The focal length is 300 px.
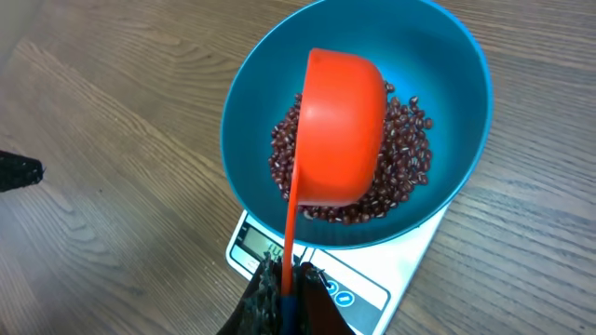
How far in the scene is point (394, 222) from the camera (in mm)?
195

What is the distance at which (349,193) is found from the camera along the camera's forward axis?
0.115 m

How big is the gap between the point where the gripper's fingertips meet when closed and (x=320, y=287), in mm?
23

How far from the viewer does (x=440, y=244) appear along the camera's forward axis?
0.765ft

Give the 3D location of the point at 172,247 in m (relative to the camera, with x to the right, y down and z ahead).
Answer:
(-0.137, 0.091, 0.336)

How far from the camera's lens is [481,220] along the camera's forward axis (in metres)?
0.226

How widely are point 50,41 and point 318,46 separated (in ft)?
2.049

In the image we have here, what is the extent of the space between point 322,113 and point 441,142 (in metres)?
0.135

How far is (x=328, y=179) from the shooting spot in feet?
0.364

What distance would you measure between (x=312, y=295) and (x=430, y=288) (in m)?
0.198

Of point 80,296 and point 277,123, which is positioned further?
point 80,296

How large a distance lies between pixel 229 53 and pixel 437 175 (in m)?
0.292

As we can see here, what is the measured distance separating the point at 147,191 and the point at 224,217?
0.410 feet

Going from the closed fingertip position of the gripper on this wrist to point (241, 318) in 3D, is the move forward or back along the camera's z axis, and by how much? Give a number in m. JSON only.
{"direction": "back", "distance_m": 0.035}

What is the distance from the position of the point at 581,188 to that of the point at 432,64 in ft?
0.444

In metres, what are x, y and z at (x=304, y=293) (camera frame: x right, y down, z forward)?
(0.002, 0.030, 0.070)

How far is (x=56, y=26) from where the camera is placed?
594 mm

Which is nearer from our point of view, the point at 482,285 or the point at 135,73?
the point at 482,285

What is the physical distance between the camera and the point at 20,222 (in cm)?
46.7

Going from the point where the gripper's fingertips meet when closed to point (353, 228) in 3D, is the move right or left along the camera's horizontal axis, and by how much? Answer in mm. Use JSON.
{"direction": "right", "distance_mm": 40}

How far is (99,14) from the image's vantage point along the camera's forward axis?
0.538m

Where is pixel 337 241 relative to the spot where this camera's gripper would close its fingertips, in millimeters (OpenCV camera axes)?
(25, 10, 85)

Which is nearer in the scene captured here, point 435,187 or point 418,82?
point 435,187

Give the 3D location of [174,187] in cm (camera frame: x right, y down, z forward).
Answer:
(-14.4, 2.6, 35.8)

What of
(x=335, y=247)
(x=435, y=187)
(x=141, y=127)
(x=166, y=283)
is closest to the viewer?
(x=335, y=247)

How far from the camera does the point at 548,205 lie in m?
0.212

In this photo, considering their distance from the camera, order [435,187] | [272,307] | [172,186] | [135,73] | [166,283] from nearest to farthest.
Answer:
[272,307] → [435,187] → [166,283] → [172,186] → [135,73]
